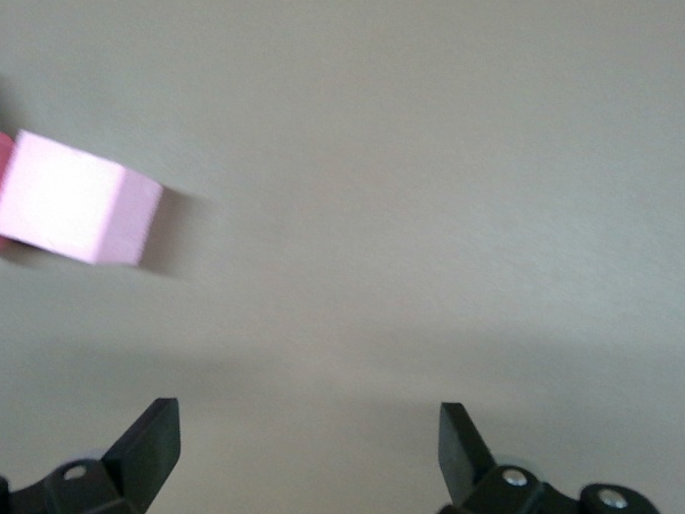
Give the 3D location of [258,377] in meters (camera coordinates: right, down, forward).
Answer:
(-0.059, 0.085, 0.312)

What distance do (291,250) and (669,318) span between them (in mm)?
285

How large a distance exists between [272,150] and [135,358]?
17.5 cm

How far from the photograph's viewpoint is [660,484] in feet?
1.07

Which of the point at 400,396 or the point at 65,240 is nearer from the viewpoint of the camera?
the point at 65,240

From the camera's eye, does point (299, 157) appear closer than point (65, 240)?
No

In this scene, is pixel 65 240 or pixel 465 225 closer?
pixel 65 240

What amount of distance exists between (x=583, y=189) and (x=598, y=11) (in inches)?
5.27

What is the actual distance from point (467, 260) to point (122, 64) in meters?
0.28

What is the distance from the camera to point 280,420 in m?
0.31

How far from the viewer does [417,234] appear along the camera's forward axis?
1.050 ft

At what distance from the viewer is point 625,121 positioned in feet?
1.08

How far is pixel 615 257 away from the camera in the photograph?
0.33 metres

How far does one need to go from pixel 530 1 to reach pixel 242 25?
8.40 inches

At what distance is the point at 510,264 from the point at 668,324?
128 mm

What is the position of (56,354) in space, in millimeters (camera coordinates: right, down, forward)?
(-200, 68, 304)

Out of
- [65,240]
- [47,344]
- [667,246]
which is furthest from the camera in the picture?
[667,246]

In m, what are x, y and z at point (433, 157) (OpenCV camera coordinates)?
(0.066, -0.072, 0.322)

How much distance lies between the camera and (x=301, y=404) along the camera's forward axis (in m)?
0.31

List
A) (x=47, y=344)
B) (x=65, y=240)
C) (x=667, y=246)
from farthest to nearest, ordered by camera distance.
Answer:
1. (x=667, y=246)
2. (x=47, y=344)
3. (x=65, y=240)

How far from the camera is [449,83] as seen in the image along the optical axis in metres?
0.32

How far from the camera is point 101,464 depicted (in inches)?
4.28

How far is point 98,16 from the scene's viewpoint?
1.017 ft
